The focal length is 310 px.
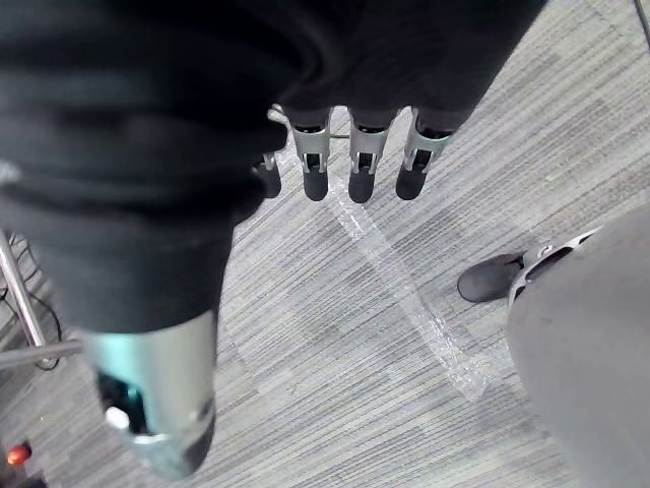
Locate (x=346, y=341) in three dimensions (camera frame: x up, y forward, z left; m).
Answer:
(-0.173, 0.625, -0.060)

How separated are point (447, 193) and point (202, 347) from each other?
573 millimetres

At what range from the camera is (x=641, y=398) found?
0.120 m

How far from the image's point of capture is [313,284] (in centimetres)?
65.2

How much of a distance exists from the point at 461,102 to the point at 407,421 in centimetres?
62.2

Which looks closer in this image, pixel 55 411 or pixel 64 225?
pixel 64 225

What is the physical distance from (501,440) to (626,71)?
24.87 inches

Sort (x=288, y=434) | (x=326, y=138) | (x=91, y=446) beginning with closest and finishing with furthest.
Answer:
(x=326, y=138), (x=288, y=434), (x=91, y=446)

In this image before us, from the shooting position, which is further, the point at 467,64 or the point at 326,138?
the point at 326,138

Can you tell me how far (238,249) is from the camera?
721 millimetres

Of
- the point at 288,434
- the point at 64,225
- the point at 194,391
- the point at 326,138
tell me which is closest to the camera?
the point at 64,225

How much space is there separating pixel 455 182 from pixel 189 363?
0.582m

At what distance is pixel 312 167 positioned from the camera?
0.172 metres

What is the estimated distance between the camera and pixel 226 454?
73.2 centimetres

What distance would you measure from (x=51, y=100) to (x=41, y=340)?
894 mm

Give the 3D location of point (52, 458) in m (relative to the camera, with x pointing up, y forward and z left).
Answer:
(-0.651, 0.972, 0.854)

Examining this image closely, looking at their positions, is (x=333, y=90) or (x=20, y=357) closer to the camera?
(x=333, y=90)

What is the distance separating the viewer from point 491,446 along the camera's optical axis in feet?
1.748

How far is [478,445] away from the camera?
0.540 m

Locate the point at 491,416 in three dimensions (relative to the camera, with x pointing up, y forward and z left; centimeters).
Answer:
(-27.8, 53.5, -30.2)

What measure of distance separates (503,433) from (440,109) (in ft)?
2.046

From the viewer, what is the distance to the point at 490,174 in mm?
535

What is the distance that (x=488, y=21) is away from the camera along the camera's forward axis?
0.062m
